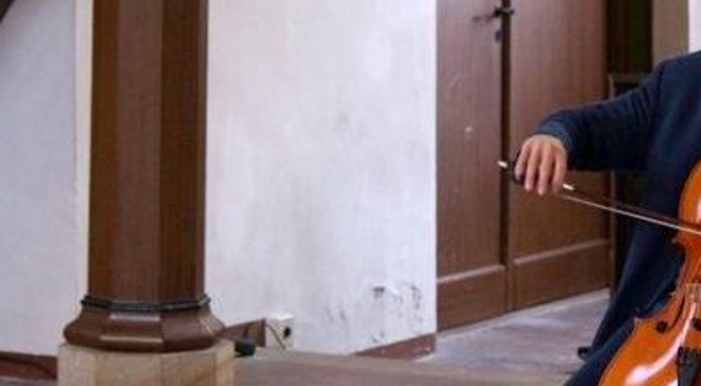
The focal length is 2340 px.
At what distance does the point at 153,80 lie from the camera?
18.1 feet

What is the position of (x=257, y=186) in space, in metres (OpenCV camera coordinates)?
(-0.27, -0.02, 6.86)

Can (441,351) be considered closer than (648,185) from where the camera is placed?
No

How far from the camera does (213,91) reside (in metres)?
6.64

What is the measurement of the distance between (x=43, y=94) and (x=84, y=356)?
975 mm

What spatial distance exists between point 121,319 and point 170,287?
141 mm

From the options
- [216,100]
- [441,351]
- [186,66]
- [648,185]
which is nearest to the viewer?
[648,185]

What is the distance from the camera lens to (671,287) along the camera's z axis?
4.06 m

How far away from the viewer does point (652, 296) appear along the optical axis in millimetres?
4091

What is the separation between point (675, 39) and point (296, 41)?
2.96 meters

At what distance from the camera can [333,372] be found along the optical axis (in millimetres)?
6324

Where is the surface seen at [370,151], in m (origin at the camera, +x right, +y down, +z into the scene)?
(0.06, -0.13, 7.41)

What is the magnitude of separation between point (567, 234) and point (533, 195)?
55 cm

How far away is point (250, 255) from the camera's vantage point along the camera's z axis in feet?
22.4

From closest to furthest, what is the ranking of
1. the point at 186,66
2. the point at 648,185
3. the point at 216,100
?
the point at 648,185 → the point at 186,66 → the point at 216,100

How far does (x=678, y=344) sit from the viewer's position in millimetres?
3754

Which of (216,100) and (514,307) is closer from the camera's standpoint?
(216,100)

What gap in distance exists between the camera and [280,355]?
6598 millimetres

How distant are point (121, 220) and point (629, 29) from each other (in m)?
4.41

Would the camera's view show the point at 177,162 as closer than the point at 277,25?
Yes

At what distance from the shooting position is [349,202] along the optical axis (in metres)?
7.31

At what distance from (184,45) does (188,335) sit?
692 mm

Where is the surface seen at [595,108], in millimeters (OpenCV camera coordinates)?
(449, -154, 4293)
